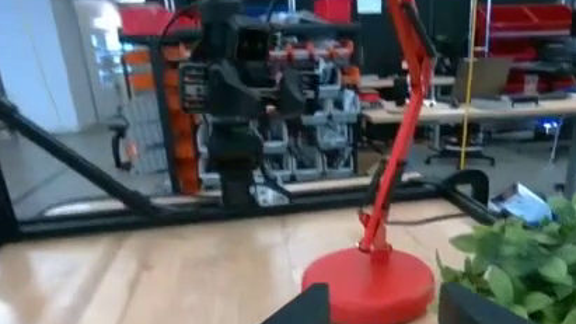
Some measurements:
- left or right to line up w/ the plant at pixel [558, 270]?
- right
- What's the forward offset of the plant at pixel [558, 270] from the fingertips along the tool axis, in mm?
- roughly 147 millimetres
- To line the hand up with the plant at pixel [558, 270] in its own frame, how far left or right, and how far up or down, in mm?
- right: 120 millimetres and down: 66 millimetres
